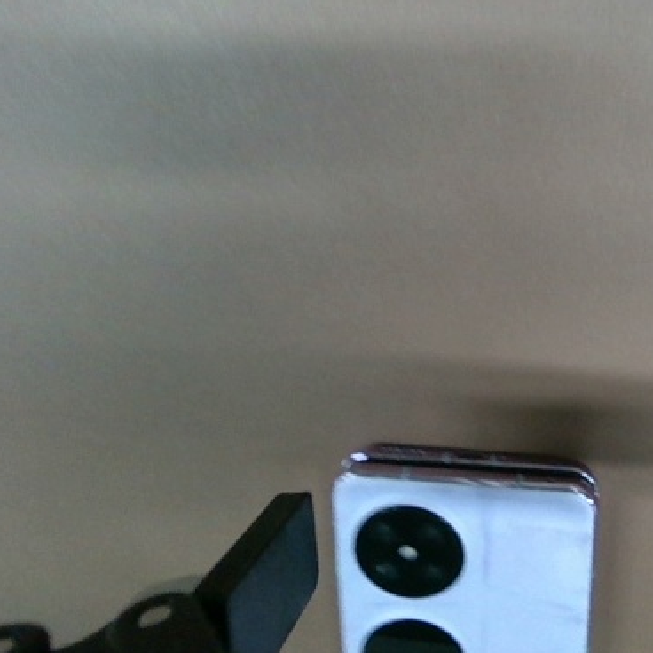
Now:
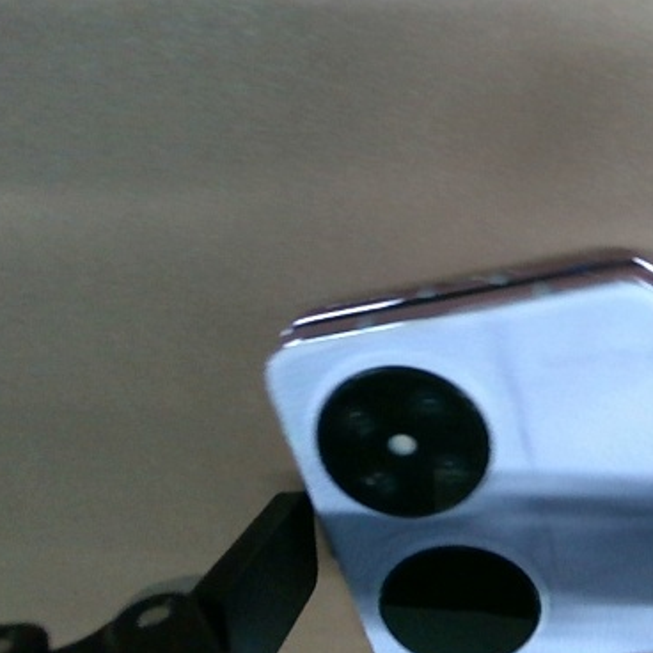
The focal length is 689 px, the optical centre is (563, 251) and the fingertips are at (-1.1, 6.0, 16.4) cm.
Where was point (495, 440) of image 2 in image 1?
[466, 563]
